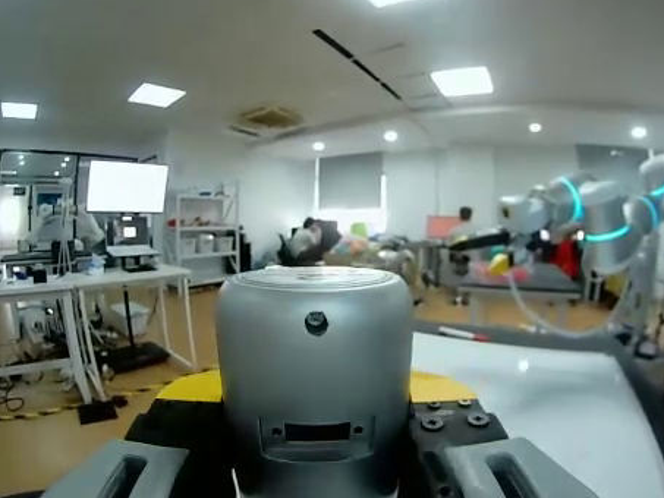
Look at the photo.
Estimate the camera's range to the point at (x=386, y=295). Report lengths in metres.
0.076m or so.
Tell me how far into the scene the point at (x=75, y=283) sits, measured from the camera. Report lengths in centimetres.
The point at (x=75, y=283) sits about 124.5cm away.
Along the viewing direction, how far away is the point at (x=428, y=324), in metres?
The depth is 0.858m.
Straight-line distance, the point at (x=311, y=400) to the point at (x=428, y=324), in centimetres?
~86.3cm
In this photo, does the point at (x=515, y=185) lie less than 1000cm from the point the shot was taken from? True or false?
true
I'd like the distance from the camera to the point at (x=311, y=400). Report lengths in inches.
The point at (x=311, y=400) sits about 2.6in away.
